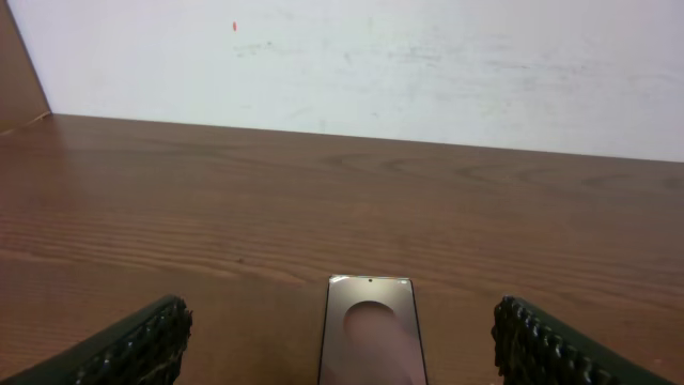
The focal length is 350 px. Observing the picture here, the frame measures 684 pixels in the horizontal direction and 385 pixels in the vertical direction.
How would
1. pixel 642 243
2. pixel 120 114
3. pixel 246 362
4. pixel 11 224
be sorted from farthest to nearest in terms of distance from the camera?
pixel 120 114 → pixel 642 243 → pixel 11 224 → pixel 246 362

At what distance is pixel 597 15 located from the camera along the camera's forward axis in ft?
1.647

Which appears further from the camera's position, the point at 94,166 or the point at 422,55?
the point at 422,55

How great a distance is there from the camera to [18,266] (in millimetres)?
314

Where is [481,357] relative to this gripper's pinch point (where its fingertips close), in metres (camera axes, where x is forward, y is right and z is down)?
(0.170, 0.106, 0.093)

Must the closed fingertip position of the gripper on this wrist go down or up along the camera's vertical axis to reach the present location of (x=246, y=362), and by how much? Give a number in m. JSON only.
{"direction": "down", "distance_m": 0.089}

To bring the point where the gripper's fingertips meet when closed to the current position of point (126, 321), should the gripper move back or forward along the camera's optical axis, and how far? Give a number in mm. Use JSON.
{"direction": "back", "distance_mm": 20}

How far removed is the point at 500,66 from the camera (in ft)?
1.786

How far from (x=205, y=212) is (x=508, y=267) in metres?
0.335

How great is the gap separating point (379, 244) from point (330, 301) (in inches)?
3.80

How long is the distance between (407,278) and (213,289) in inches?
7.01

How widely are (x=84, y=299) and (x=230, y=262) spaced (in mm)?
119

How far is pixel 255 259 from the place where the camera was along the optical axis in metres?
0.340

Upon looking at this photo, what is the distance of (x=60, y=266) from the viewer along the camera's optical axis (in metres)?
0.316

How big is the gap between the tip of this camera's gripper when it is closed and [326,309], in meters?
0.209

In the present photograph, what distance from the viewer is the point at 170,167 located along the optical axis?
48.2cm

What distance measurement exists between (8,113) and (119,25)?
23.1 cm

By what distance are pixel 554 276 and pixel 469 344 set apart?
136mm

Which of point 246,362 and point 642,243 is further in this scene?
point 642,243

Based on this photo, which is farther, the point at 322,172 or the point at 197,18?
the point at 197,18

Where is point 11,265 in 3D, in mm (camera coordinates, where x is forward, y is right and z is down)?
(314, -304, 66)

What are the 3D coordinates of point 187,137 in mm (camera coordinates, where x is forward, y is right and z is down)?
(572, -260, -92)

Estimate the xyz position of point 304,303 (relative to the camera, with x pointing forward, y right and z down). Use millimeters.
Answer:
(299, -35, 95)

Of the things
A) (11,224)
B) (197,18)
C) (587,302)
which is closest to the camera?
(587,302)

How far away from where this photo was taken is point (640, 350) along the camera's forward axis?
27.8 centimetres

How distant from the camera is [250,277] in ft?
1.048

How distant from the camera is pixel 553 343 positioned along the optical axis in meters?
0.071
